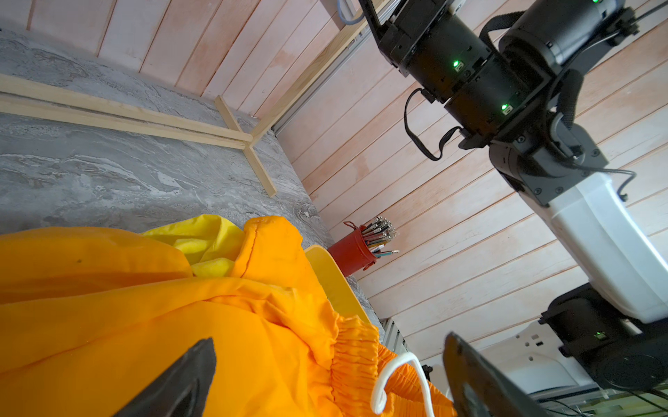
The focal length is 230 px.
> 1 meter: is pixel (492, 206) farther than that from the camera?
no
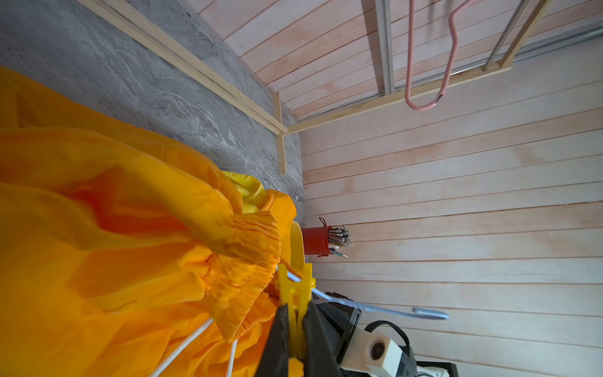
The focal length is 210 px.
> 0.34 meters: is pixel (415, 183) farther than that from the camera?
yes
